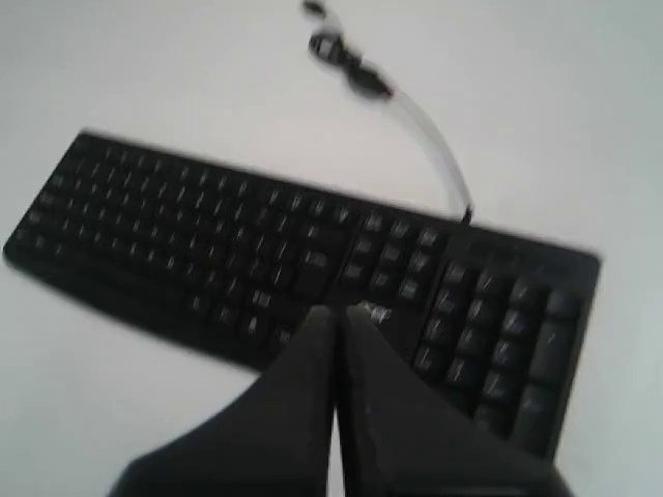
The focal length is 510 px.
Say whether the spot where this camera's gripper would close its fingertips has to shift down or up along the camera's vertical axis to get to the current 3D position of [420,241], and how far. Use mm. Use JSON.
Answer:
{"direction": "up", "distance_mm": 25}

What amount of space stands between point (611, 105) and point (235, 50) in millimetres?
332

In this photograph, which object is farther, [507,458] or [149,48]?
[149,48]

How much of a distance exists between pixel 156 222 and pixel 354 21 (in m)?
0.260

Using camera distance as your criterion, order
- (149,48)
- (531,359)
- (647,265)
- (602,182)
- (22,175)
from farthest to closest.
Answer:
(149,48) → (22,175) → (602,182) → (647,265) → (531,359)

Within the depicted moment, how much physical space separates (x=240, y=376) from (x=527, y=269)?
0.195 metres

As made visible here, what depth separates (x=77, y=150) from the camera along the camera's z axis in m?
0.466

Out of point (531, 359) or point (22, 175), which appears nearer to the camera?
point (531, 359)

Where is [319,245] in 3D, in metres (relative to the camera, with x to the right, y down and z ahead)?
(-0.008, 0.012, 0.346)

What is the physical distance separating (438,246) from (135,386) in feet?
0.758

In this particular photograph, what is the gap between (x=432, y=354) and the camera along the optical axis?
292mm

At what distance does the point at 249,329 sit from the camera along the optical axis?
33.5cm

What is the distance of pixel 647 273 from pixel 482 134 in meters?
0.147

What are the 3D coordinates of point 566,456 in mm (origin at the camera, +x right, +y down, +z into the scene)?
(127, 123, 278)

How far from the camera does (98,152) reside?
17.95 inches

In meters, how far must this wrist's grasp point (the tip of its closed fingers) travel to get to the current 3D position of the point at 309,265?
0.223

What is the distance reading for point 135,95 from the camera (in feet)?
1.663

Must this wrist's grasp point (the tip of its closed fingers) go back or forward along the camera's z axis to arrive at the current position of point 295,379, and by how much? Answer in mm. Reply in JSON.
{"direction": "back", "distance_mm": 38}

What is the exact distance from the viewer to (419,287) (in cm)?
31.3

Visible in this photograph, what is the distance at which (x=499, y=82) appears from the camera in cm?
40.6

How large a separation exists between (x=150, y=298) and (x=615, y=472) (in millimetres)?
307

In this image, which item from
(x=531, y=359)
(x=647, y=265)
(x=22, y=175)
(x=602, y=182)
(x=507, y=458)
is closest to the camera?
(x=507, y=458)

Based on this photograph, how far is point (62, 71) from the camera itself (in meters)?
0.556

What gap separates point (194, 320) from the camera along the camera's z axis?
0.351m

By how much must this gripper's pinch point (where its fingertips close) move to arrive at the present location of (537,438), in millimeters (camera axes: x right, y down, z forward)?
(102, 72, 140)

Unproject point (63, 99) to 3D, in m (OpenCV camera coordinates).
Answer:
(-0.277, -0.133, 0.534)

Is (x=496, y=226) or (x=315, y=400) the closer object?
(x=315, y=400)
